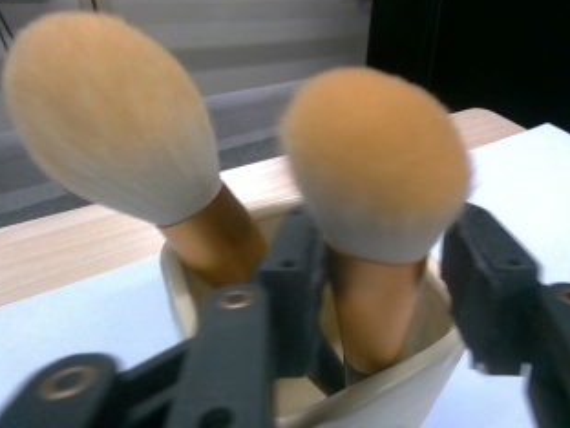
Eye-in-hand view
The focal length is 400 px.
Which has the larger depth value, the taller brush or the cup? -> the cup
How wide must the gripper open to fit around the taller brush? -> 3.7 cm
